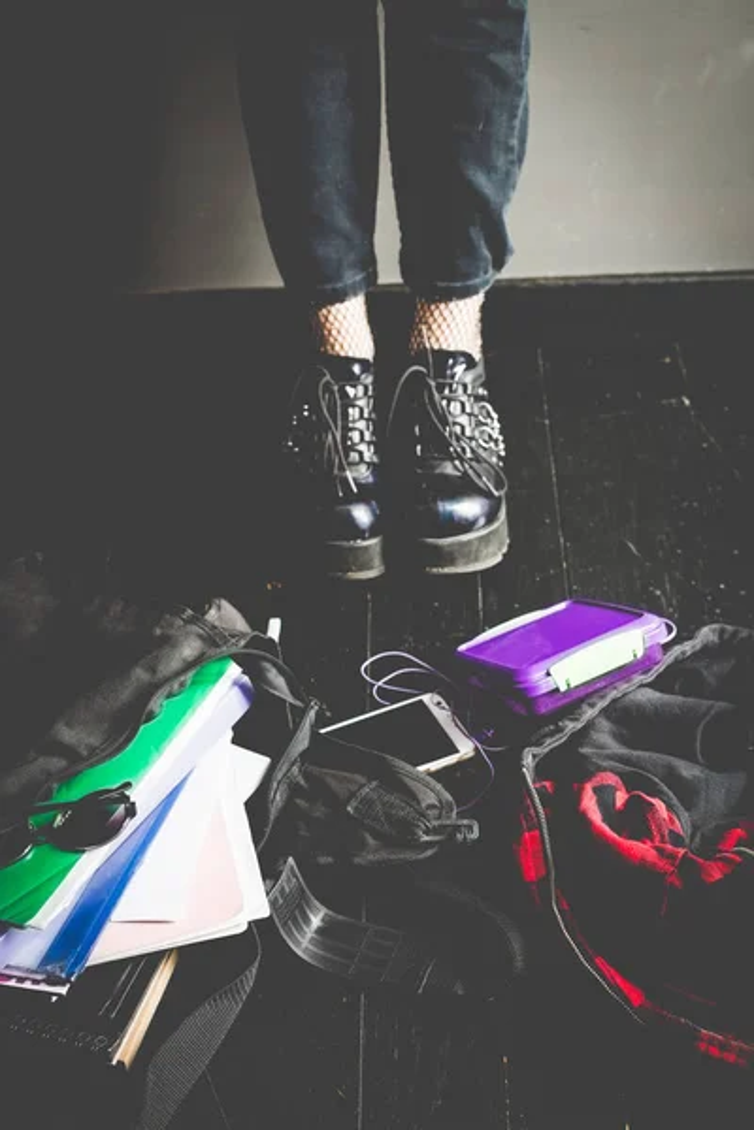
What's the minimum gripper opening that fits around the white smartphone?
roughly 0.06 m
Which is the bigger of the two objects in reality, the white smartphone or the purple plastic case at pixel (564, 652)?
the purple plastic case
